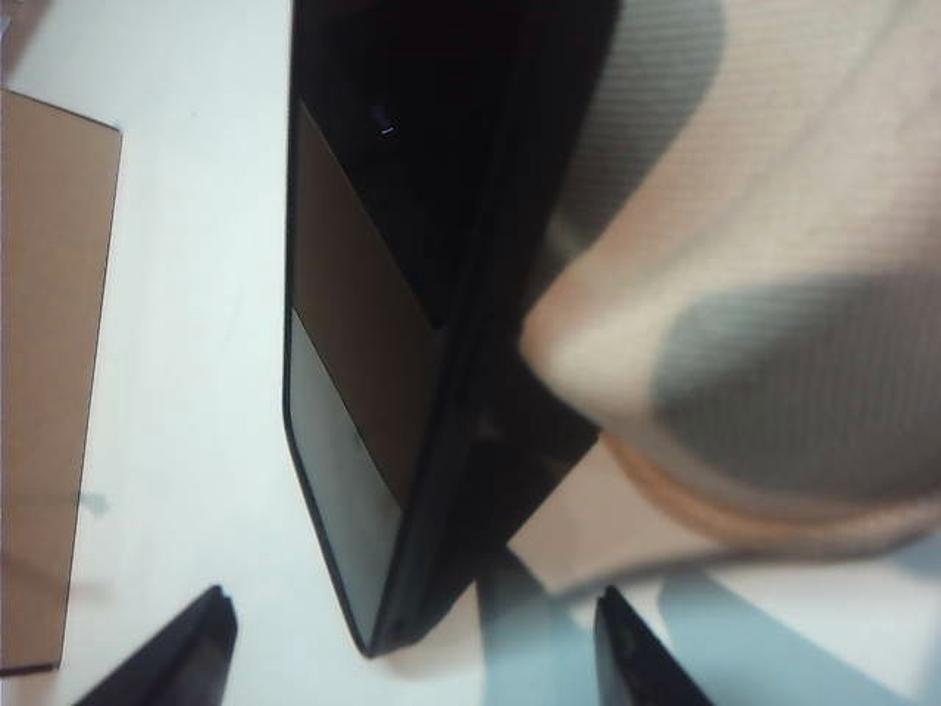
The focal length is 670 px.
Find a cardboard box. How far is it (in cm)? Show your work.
Location: (61, 155)
Edge pixels: (56, 664), (61, 111)
Span in the image = √((61 - 56)² + (664 - 111)²) = 553 px
Physical span ≈ 29.8 cm
Depth = focal length × physical span / span in the image = 670 × 29.8 / 553 = 36.1 cm
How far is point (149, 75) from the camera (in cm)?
38.9
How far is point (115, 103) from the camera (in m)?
0.430
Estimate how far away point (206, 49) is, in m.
0.332
